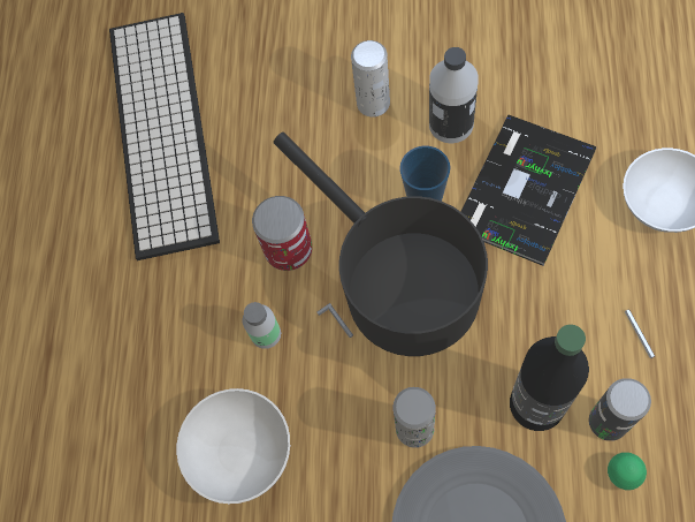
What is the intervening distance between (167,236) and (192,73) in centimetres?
29.6

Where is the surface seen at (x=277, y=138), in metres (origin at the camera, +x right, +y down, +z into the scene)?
(-0.098, -0.172, 1.260)

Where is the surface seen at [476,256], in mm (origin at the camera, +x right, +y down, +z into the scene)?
(182, -6, 1260)

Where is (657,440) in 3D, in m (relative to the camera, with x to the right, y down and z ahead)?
(0.417, 0.241, 1.201)

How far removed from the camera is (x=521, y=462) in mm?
1189

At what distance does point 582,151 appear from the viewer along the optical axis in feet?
4.469

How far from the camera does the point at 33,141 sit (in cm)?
146.1

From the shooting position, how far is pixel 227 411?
1.245 meters

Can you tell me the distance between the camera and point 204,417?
1235 millimetres

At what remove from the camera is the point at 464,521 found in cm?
117.6

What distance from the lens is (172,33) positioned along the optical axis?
150.1 centimetres

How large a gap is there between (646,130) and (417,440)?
605mm

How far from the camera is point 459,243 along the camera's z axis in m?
1.304

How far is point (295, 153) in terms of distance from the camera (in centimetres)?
125.4

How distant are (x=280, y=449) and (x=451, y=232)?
394 mm
